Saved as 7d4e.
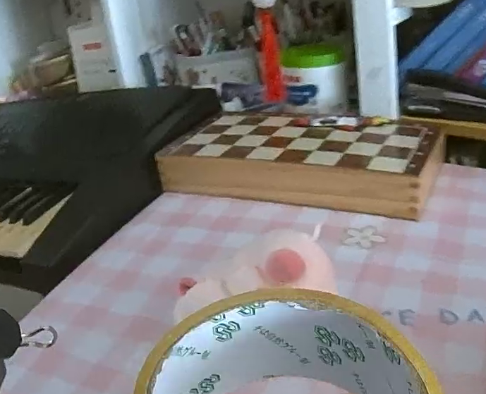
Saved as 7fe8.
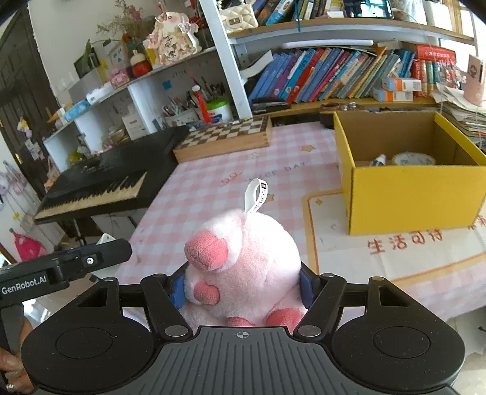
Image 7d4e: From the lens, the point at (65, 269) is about 48.4cm away.
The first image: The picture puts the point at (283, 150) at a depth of 52.7cm.
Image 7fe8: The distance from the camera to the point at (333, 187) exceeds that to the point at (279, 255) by 29.2cm.
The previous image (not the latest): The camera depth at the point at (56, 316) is 41.3cm.
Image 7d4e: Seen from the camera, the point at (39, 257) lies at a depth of 48.9cm.
